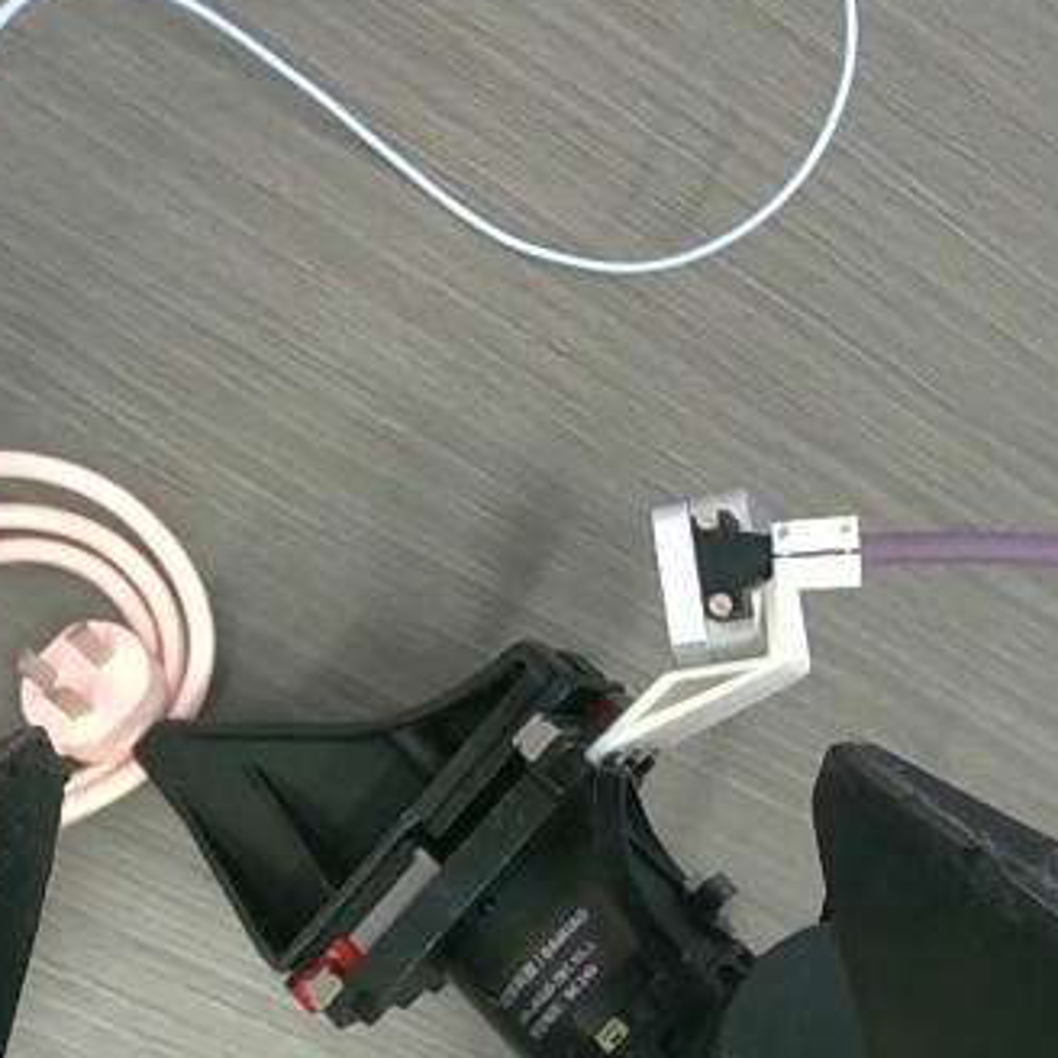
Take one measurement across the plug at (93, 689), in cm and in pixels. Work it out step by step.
Actual span ≈ 3.5 cm
Opposite edges: (51, 643), (136, 737)
Span in the image = √((136 − 51)² + (737 − 643)²) = 127 px
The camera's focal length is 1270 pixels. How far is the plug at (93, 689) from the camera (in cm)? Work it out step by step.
Distance = focal length × actual span ÷ span in the image = 1270 × 3.5 ÷ 127 = 35.0 cm
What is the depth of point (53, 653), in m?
0.348
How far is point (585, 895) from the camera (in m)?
0.283
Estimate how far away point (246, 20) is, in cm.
39.5
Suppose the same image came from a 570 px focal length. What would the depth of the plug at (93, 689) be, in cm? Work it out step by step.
Distance = focal length × actual span ÷ span in the image = 570 × 3.5 ÷ 127 = 15.7 cm
